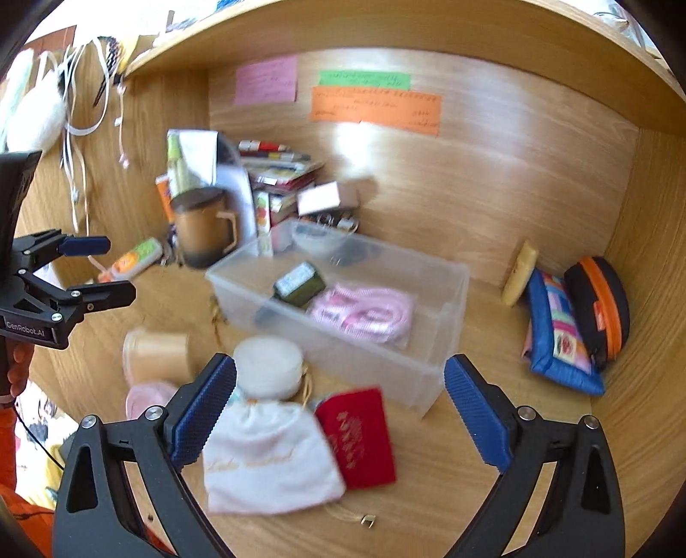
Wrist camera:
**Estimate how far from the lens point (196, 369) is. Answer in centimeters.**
25

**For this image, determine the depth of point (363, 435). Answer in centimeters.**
17

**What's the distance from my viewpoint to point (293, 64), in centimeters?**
33

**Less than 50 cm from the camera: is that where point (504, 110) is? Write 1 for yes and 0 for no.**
1

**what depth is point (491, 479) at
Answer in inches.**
6

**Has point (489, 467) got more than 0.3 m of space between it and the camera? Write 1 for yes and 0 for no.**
0

